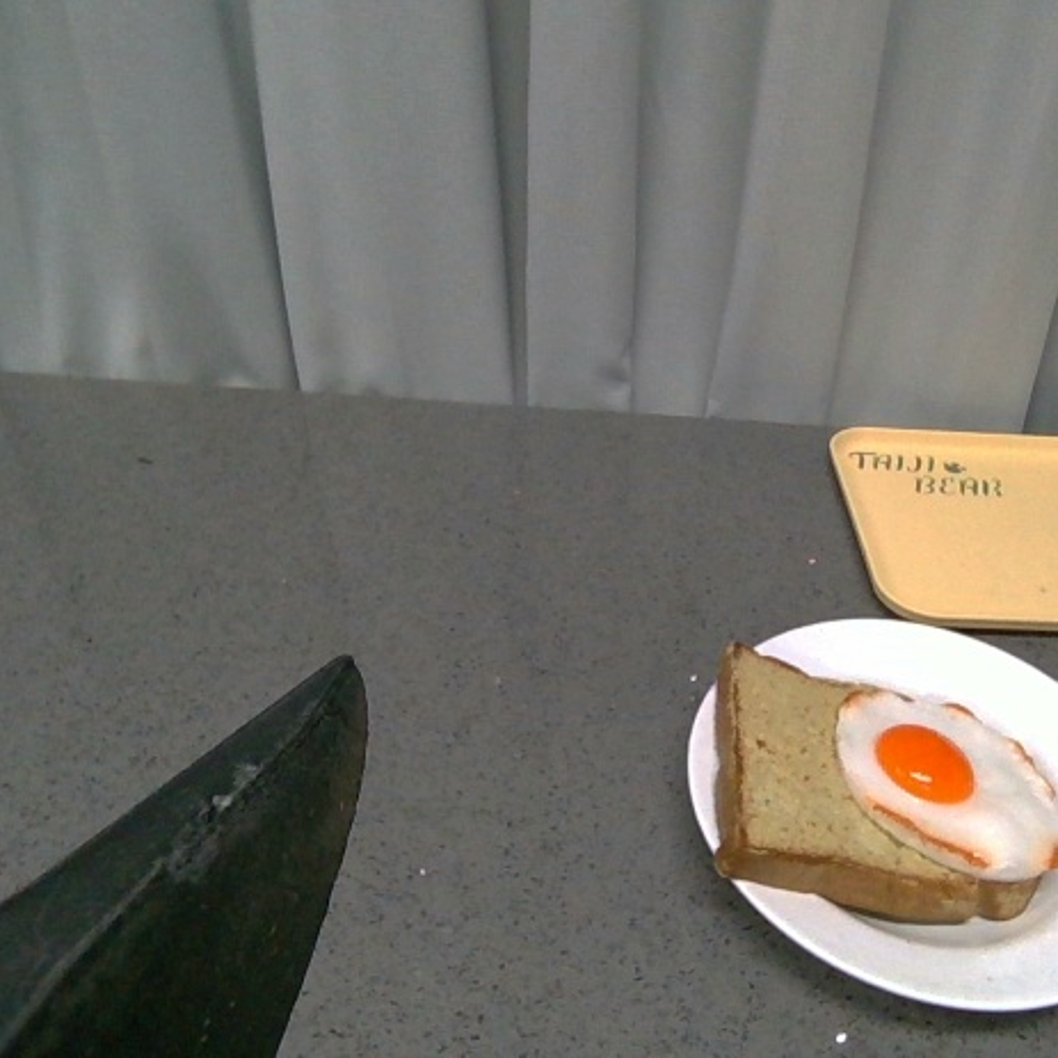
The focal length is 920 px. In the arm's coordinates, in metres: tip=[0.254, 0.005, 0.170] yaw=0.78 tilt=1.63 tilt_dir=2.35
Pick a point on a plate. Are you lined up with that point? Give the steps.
Plate: pixel (956, 972)
Spot straight below the gripper: below the picture
Error right in the picture ≈ 0.107 m
Error up in the picture ≈ 0.139 m
Picture right, in the arm's axes = (cos(yaw), sin(yaw)) = (cos(0.78), sin(0.78)) = (0.711, 0.703)
Picture up, in the arm's axes = (-sin(yaw), cos(yaw)) = (-0.703, 0.711)
Move = error right * picture right + error up * picture up = 0.107 * (0.711, 0.703) + 0.139 * (-0.703, 0.711) = (-0.022, 0.174) m
New position = tip + move = (0.254, 0.005) + (-0.022, 0.174) = (0.232, 0.179) m
Distance to move = sqrt((-0.022)^2 + 0.174^2) = 0.175 m
Lined up (within 0.02 m)? 0.175 >= 0.02, so no
